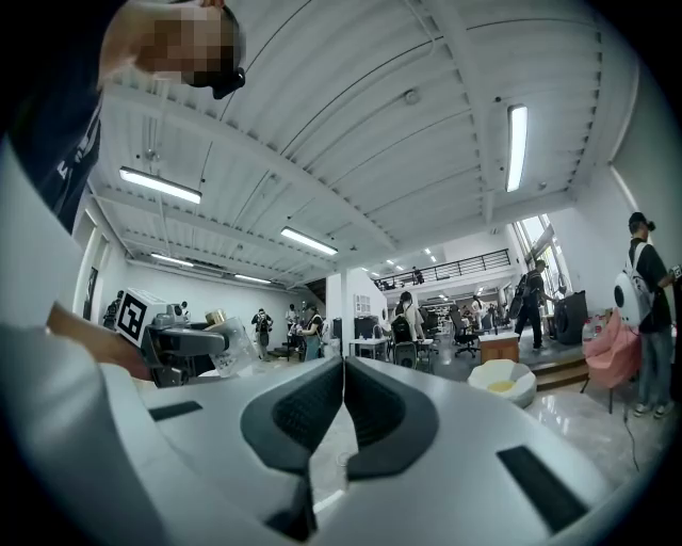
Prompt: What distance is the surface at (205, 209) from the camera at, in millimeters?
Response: 2100 millimeters

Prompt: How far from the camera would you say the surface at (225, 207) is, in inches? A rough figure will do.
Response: 85 inches

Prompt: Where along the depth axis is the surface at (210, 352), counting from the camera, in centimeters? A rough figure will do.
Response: 15 centimeters

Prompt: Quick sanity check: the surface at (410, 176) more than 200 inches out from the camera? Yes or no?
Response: No

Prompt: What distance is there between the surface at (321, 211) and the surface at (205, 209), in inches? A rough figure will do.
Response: 79 inches

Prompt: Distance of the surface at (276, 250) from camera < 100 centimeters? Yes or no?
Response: No

